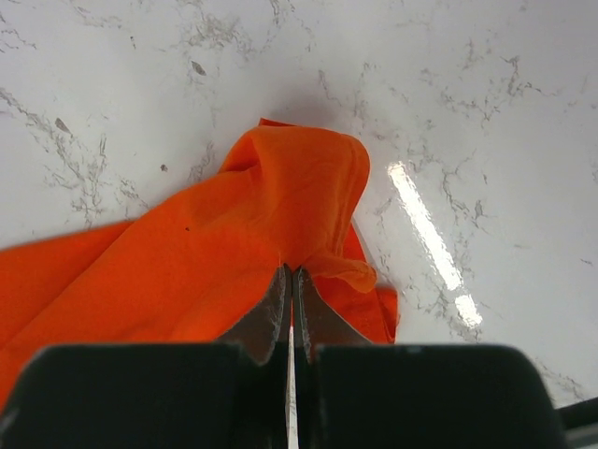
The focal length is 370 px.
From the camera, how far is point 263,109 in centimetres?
26.8

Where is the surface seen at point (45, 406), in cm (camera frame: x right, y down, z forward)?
(-2.1, 1.5, 3.1)

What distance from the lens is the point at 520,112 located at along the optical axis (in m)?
0.24

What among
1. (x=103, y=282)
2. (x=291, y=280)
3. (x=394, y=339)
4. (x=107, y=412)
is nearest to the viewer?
(x=107, y=412)

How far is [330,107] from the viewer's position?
0.26 meters

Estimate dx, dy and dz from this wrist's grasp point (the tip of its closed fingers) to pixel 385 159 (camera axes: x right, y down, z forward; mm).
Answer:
(65, -68, 112)

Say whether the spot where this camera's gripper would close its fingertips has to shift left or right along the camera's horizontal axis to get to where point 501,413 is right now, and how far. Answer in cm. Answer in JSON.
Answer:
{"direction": "right", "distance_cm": 1.9}

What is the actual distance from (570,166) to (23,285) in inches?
17.55

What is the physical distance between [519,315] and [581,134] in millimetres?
133

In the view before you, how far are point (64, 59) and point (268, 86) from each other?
0.17 m

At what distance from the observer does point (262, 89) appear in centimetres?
26.5

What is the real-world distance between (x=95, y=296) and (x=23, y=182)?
11.9 cm

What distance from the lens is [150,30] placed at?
10.59 inches

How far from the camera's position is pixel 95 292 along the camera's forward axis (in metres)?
0.31

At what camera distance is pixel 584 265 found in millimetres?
255

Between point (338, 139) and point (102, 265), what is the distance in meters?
0.23

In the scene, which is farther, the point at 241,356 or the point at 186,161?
the point at 186,161

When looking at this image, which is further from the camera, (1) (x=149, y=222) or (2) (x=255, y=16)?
(1) (x=149, y=222)

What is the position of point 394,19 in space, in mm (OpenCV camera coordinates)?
(65, -137, 241)

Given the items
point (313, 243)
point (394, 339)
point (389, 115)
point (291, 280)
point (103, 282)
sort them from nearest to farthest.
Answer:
point (291, 280), point (313, 243), point (389, 115), point (394, 339), point (103, 282)

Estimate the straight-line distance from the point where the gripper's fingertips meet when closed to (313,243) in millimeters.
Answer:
34

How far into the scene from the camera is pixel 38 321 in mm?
320

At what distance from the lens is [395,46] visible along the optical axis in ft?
0.80

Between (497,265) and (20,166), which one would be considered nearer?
(497,265)

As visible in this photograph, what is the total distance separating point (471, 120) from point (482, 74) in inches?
1.16

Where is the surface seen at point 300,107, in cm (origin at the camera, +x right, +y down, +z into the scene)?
(0.2, -8.5, 26.3)

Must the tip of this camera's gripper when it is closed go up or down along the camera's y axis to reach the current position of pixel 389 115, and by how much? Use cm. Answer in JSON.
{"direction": "up", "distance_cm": 9.7}
